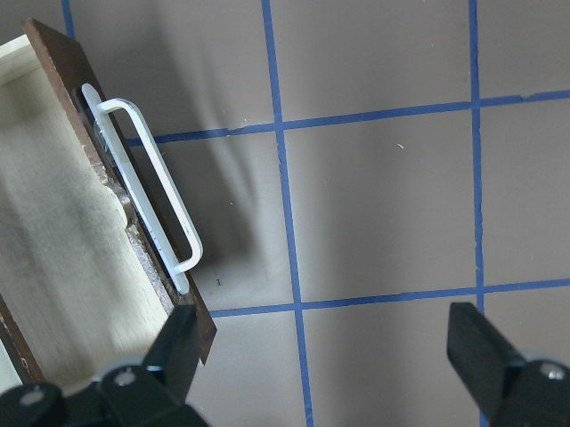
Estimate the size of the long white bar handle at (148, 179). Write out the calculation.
True span ≈ 16.4 cm
Edges: (110, 99), (190, 268)
Apparent span = sqrt((190 - 110)^2 + (268 - 99)^2) = 187 px
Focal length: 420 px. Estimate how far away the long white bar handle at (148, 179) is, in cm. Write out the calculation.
Depth = focal length * true span / apparent span = 420 * 16.4 / 187 = 36.8 cm
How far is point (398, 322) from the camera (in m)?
0.553
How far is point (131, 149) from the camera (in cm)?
51.5
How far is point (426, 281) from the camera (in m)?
0.542
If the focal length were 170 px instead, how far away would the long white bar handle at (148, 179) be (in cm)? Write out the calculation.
Depth = focal length * true span / apparent span = 170 * 16.4 / 187 = 14.9 cm
